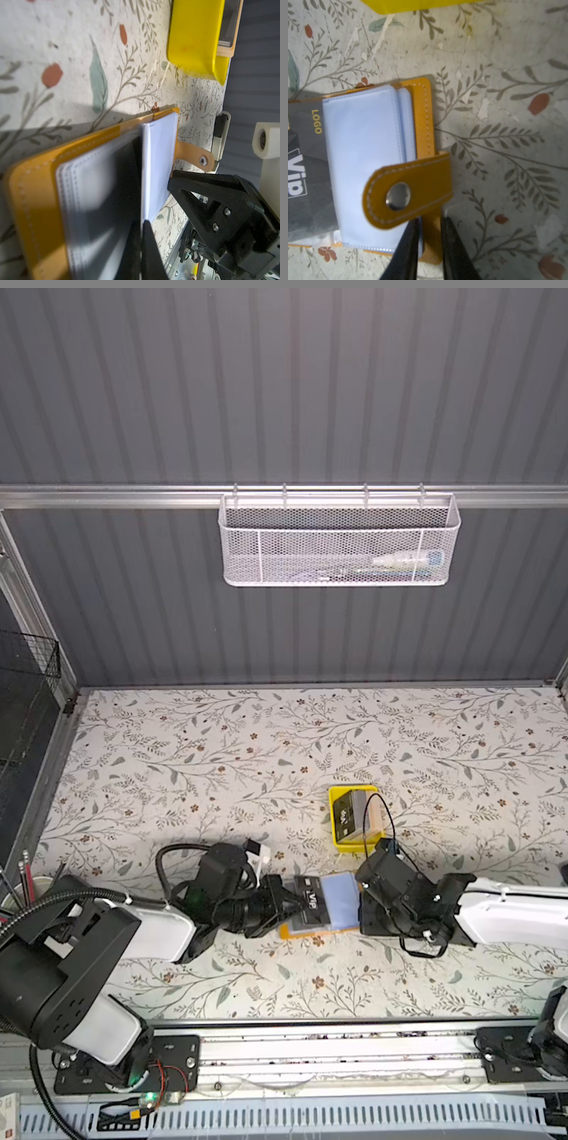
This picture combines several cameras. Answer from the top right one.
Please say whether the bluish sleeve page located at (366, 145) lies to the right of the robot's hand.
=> No
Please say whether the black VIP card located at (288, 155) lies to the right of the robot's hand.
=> No
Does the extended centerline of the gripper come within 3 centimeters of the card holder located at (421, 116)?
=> No
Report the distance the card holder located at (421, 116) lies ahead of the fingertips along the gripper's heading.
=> About 2.4 centimeters
